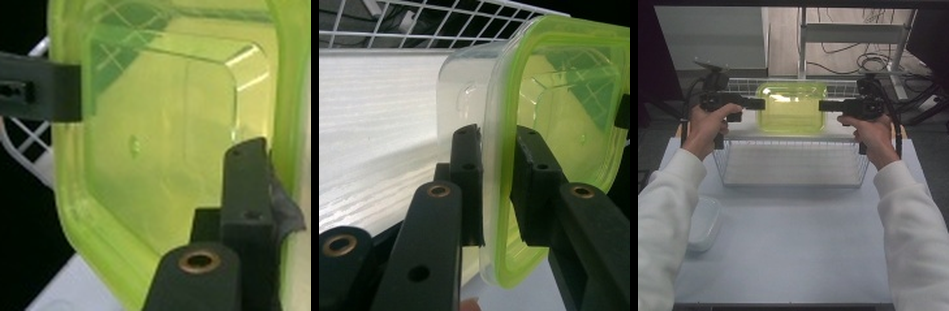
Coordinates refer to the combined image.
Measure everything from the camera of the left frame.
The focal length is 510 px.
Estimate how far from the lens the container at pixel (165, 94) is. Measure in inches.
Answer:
about 7.5 in
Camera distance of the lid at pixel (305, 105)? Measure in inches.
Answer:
about 3.5 in
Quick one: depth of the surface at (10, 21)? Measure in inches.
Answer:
about 45.5 in
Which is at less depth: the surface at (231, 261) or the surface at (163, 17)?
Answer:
the surface at (231, 261)
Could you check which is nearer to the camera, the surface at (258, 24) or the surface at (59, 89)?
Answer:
the surface at (258, 24)
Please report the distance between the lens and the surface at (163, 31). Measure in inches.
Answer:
about 7.4 in
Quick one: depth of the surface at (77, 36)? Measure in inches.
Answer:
about 8.9 in
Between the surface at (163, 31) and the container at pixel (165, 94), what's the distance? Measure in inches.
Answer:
about 0.9 in
